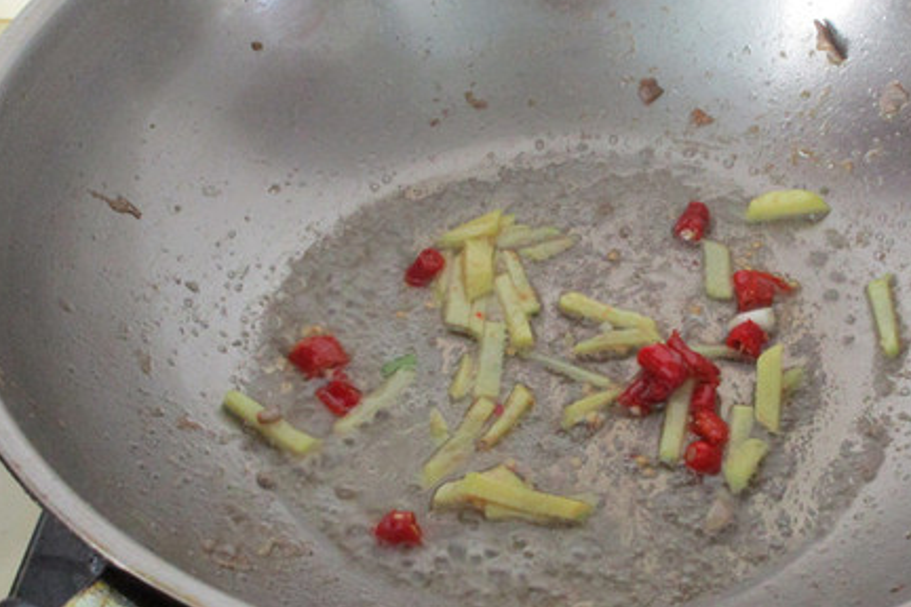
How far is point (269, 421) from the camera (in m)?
0.367
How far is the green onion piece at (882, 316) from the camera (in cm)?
39.6
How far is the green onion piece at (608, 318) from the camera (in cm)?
39.5
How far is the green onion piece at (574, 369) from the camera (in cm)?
38.2
